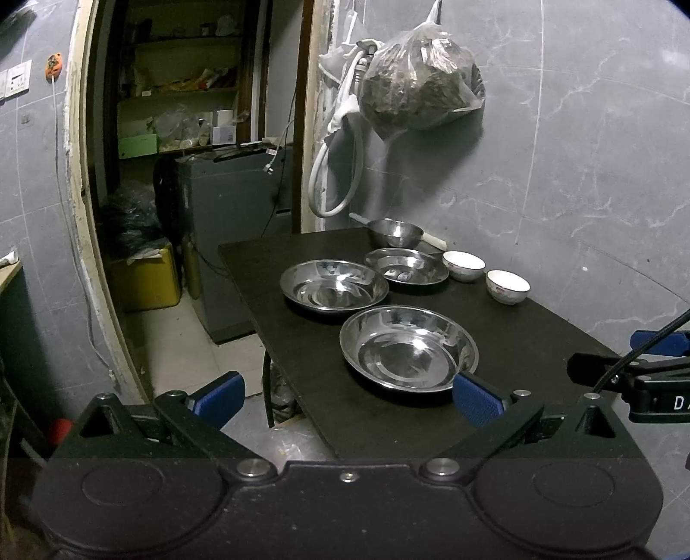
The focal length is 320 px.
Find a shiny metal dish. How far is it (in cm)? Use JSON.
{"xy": [406, 349], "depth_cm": 41.6}
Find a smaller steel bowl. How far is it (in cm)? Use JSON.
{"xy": [384, 232], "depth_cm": 74.0}
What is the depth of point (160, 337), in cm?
153.2
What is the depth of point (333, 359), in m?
0.393
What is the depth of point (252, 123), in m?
1.852
